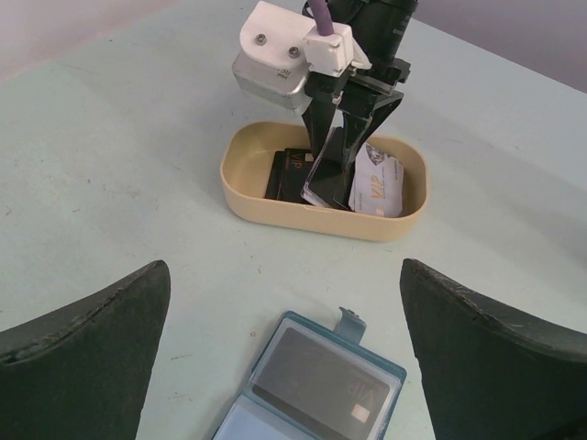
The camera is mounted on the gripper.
In the photo, the dark card located at 312,384 is found to the right of the gripper.
The left-right offset of the beige tray located at 263,137 with respect to the end effector is 24 mm to the left.
Measured along the approach axis, the fingertips are short of the dark card located at 312,384 by 8 mm.
